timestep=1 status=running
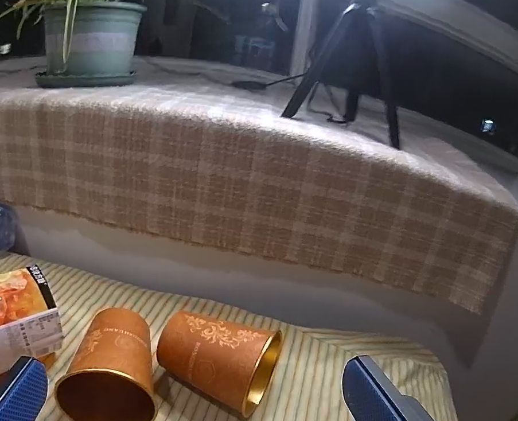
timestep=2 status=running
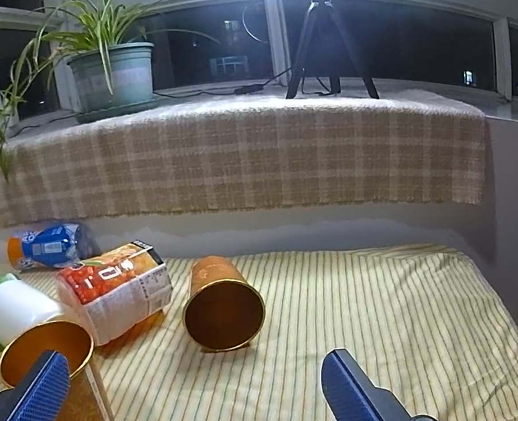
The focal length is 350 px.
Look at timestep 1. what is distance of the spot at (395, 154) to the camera roughly 32.0 centimetres
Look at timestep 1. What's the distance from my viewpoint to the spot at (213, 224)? roughly 34.5 centimetres
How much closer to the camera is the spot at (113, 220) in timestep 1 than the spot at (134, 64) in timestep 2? 15.7 centimetres
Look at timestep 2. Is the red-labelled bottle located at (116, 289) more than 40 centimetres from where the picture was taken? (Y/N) N
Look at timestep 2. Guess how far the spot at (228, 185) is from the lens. roughly 45.1 centimetres
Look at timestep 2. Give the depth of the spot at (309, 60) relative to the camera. roughly 46.2 centimetres
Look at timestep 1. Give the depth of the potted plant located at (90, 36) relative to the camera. roughly 37.3 centimetres
